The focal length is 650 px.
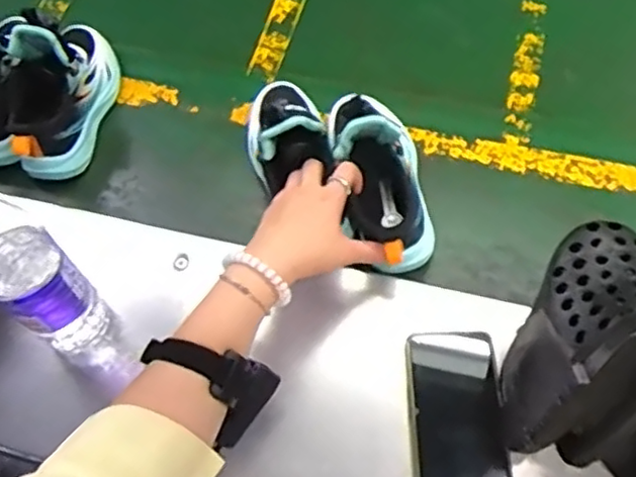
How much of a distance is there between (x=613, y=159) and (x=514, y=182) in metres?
0.109

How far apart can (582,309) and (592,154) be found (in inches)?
13.14

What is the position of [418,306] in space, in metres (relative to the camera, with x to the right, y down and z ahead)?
(0.096, 0.066, 0.629)

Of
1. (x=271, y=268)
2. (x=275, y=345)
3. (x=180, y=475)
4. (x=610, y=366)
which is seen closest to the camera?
(x=610, y=366)

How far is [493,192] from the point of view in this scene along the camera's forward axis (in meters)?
0.686

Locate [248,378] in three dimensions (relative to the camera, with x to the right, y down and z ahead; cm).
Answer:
(-5.5, 11.1, 51.6)

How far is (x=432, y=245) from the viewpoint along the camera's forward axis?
626mm

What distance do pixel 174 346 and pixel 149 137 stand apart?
0.335 m

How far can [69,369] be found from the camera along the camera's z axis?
615 mm

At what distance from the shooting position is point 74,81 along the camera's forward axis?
685mm

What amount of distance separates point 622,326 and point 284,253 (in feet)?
0.804

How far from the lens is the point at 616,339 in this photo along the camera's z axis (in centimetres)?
39.1

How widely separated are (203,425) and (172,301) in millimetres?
175

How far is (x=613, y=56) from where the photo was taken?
779mm

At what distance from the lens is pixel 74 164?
2.321 ft

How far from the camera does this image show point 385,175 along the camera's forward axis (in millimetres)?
649

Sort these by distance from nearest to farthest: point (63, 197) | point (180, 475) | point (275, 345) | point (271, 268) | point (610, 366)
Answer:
1. point (610, 366)
2. point (180, 475)
3. point (271, 268)
4. point (275, 345)
5. point (63, 197)

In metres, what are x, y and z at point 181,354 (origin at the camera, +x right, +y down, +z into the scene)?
(-0.101, 0.085, 0.480)

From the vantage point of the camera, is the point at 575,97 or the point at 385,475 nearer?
the point at 385,475

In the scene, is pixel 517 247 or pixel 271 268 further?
pixel 517 247

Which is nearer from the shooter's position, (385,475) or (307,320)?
(385,475)

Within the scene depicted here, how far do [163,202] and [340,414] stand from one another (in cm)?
31.2

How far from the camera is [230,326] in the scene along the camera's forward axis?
497 mm
